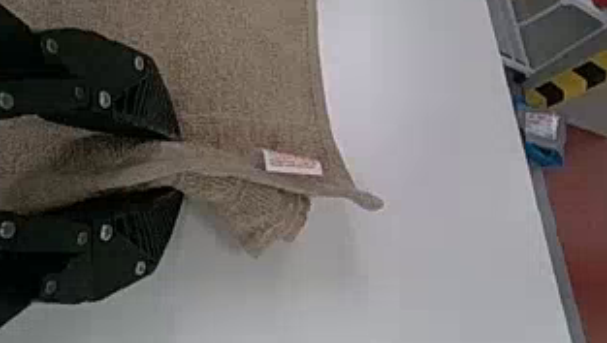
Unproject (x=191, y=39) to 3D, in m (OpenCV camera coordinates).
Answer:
(-0.063, -0.074, 0.237)

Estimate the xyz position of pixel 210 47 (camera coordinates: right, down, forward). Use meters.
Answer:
(-0.053, -0.071, 0.241)

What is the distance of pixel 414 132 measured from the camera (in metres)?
0.310

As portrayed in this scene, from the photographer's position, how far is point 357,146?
27.8cm

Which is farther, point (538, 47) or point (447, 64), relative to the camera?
point (538, 47)

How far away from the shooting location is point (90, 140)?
0.619 feet

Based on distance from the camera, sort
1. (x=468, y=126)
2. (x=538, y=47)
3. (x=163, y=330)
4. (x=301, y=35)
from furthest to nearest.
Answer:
(x=538, y=47) > (x=468, y=126) > (x=301, y=35) > (x=163, y=330)

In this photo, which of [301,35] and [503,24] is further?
[503,24]

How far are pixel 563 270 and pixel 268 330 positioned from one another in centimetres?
215.6

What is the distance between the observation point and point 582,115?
6.940 ft

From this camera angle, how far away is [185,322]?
192 mm

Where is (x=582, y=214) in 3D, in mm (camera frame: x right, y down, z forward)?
(1469, 225, 2140)

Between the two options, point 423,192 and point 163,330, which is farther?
point 423,192

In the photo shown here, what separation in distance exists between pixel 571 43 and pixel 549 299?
1964mm

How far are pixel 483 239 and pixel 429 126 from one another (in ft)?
0.307

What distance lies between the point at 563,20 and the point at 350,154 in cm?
211.5

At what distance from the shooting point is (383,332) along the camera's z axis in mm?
240

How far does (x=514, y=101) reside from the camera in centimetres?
191.2

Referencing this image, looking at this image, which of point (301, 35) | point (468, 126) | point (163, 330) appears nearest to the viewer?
point (163, 330)

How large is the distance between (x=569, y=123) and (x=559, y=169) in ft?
0.968

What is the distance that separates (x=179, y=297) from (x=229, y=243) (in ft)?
0.115

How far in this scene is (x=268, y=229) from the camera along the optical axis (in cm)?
22.0

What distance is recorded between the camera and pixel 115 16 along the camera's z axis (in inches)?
8.74
